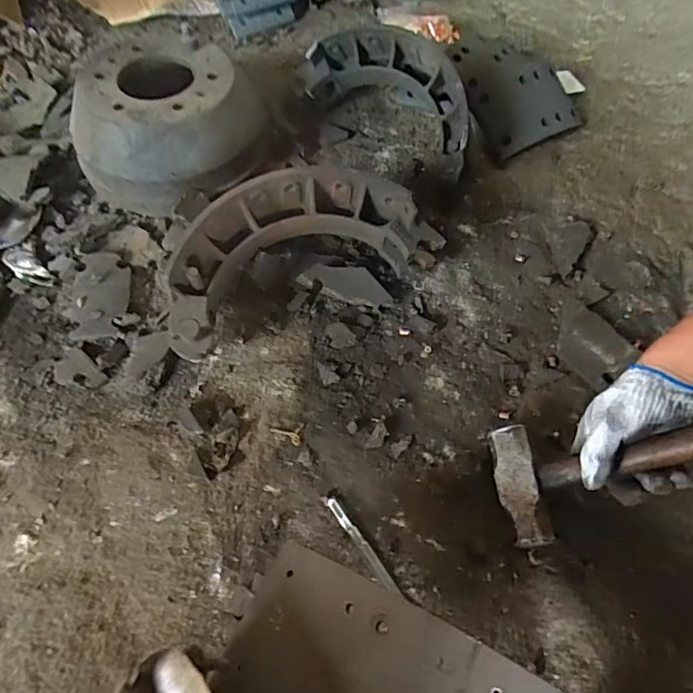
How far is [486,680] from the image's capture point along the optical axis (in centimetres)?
34.6

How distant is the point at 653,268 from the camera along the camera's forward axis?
2.433 feet

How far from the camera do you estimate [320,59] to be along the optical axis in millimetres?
888

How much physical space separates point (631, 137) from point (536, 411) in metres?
0.580

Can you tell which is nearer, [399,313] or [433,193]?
[399,313]

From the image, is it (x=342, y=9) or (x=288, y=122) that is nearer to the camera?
(x=288, y=122)

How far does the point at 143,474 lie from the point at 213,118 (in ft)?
1.624

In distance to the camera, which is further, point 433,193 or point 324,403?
point 433,193

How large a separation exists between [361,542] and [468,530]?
0.392 feet

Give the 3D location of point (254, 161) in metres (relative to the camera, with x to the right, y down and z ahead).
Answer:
(-0.149, -0.298, 0.798)

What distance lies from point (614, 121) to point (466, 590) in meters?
0.818

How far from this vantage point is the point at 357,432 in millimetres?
588

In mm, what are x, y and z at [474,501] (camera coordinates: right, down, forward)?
(143, 175, 557)

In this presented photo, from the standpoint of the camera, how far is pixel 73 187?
0.841 m

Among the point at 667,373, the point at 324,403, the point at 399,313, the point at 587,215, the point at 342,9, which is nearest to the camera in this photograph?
the point at 667,373

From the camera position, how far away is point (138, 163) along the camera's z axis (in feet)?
2.361

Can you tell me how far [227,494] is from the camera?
0.557 m

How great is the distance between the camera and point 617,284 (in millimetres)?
715

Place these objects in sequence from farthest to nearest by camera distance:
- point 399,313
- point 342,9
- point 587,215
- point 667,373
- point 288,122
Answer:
point 342,9, point 288,122, point 587,215, point 399,313, point 667,373

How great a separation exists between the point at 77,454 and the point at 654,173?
0.974 m

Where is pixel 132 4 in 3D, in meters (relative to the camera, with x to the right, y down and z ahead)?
(-0.499, -0.797, 1.154)

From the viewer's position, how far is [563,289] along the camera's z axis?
0.714 metres

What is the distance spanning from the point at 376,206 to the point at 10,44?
98.1cm
